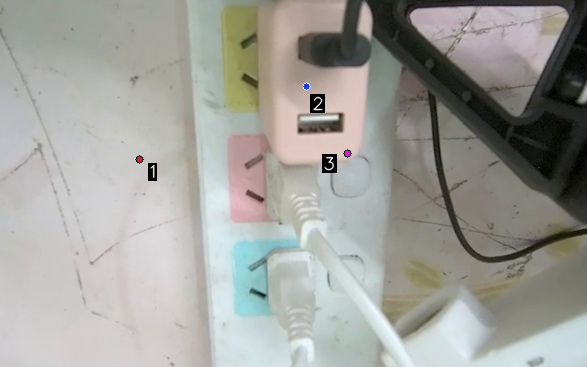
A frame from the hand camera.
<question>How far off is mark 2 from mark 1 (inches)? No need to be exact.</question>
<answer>4</answer>
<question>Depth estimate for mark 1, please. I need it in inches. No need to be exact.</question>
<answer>7</answer>
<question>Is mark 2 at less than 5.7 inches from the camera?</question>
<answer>Yes.</answer>
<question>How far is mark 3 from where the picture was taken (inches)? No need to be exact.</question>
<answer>4</answer>
